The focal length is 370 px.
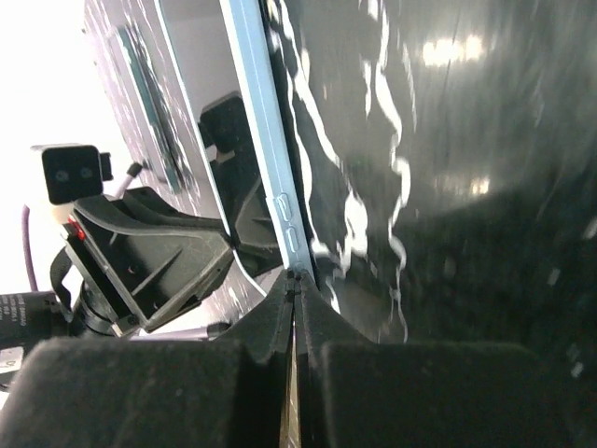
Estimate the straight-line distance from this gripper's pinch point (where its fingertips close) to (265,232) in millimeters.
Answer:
29

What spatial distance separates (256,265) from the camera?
7.57 inches

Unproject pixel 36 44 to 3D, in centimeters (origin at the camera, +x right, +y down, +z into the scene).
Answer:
(-47.8, -33.4, 65.9)

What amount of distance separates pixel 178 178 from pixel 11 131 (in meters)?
0.552

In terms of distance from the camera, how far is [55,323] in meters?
0.274

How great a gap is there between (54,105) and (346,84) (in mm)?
798

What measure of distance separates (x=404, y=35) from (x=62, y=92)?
0.816 m

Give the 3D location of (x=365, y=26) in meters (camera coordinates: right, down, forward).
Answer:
(0.015, -0.045, 0.081)

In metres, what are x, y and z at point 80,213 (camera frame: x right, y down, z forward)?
(-0.145, -0.010, 0.240)

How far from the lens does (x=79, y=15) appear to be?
55.5 centimetres

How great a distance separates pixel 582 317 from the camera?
6.4 cm

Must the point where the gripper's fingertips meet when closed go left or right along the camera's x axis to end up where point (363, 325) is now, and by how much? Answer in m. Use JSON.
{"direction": "right", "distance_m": 0.026}

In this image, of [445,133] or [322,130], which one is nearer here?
[445,133]

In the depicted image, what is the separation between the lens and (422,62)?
72mm

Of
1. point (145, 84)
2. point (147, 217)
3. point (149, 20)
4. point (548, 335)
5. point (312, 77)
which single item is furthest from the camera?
point (145, 84)

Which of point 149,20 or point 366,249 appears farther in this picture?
point 149,20

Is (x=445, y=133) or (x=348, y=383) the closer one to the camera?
(x=348, y=383)

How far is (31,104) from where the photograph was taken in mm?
680

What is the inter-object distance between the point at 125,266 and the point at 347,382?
0.236 m

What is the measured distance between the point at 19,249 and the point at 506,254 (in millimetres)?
900

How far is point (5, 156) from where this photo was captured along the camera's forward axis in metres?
0.682

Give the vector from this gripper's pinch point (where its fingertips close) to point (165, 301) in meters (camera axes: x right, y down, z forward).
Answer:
(-0.084, 0.027, 0.084)

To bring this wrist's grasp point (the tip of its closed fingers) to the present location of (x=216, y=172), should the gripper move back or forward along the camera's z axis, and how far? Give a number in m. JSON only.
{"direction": "forward", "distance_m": 0.045}

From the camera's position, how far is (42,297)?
0.279m

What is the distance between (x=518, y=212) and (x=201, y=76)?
0.147 meters

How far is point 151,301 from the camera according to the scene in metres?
0.235

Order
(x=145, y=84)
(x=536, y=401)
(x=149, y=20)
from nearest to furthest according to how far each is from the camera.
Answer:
1. (x=536, y=401)
2. (x=149, y=20)
3. (x=145, y=84)
